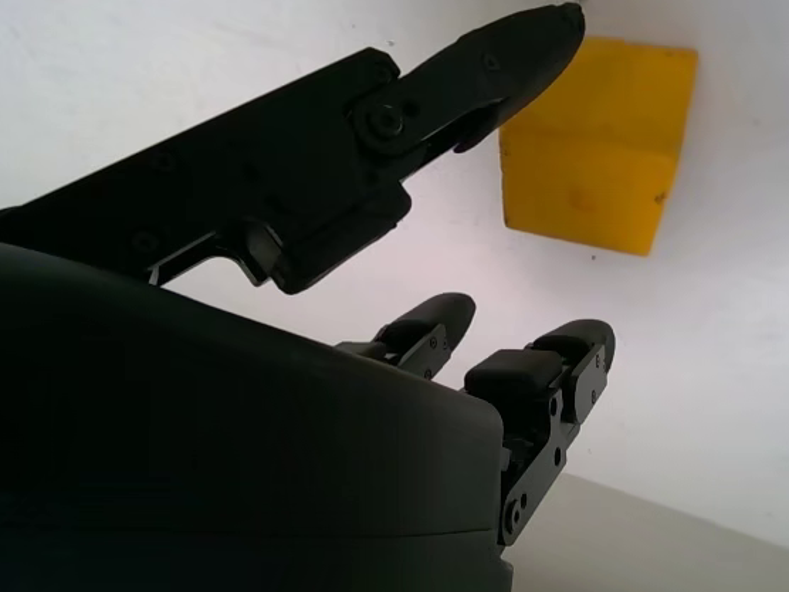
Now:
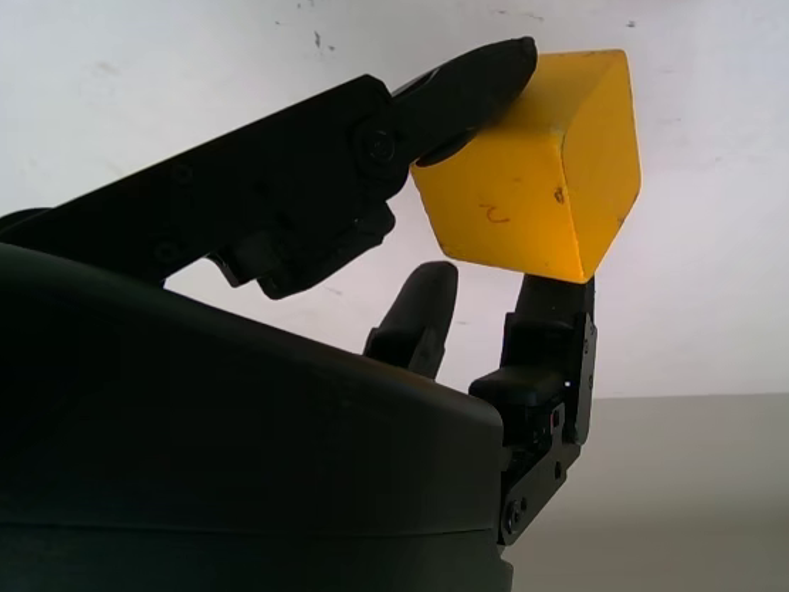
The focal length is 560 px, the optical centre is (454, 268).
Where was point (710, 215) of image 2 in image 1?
out of view
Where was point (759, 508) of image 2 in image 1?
out of view
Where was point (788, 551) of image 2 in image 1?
out of view
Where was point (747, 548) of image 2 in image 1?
out of view
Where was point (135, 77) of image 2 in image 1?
hidden
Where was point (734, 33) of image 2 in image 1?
out of view
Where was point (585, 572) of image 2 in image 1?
out of view
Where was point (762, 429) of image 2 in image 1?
out of view
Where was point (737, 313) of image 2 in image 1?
out of view
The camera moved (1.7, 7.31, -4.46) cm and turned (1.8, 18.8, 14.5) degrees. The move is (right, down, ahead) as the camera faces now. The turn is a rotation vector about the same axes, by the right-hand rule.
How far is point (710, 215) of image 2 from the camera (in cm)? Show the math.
Same point in image 1: out of view, so can't triangulate
Depth by eye: about 39.7 cm
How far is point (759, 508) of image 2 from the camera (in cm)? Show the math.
Same point in image 1: out of view, so can't triangulate
Depth by eye: about 76.5 cm
